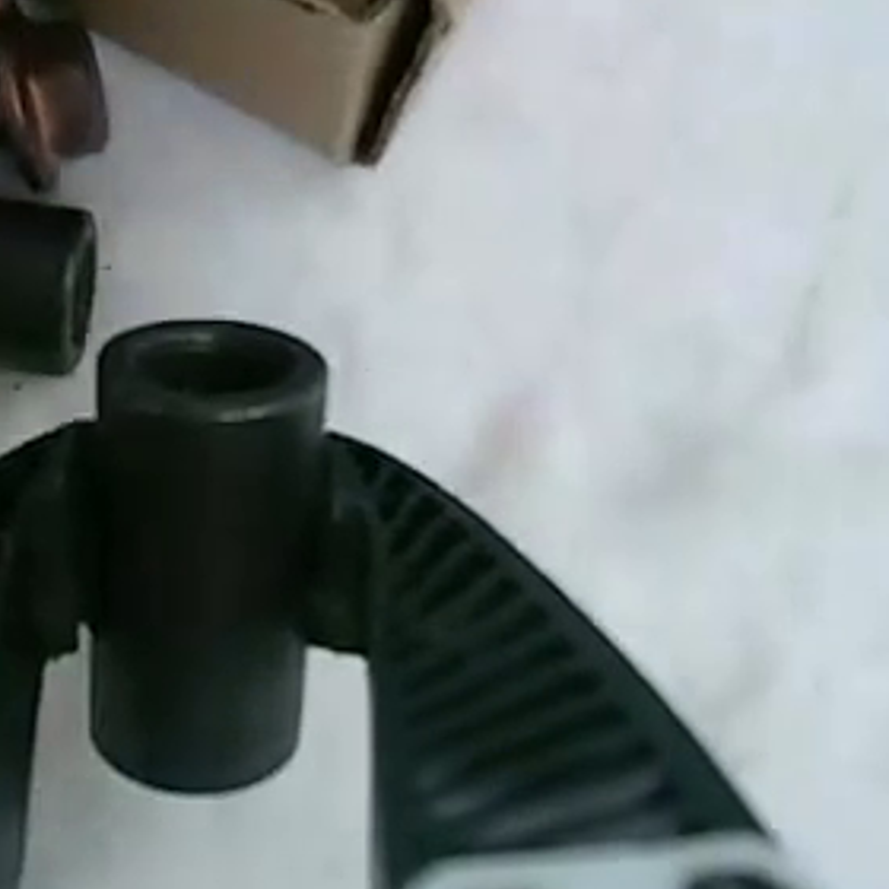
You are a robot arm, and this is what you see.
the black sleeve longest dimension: 1.7 inches
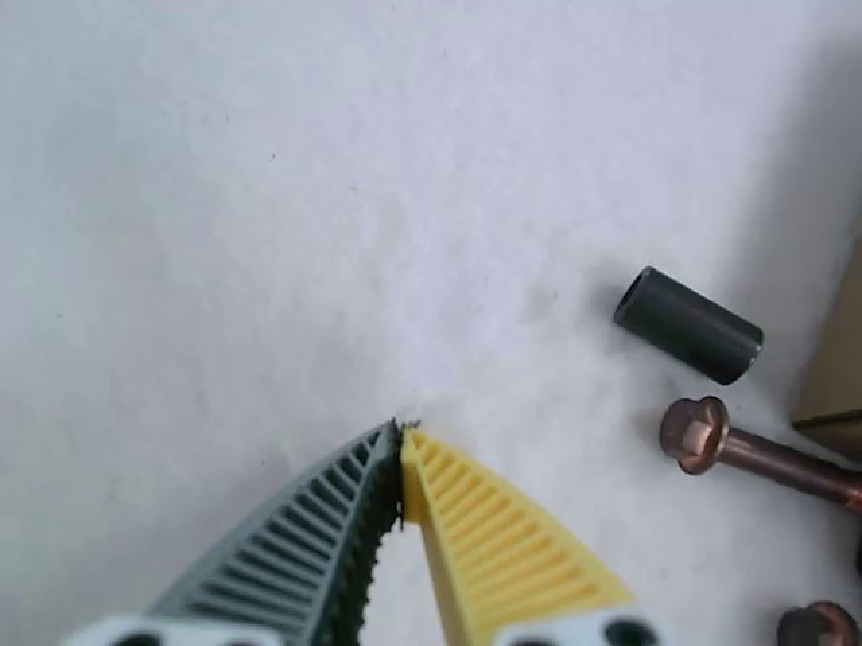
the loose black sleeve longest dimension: 1.4 inches
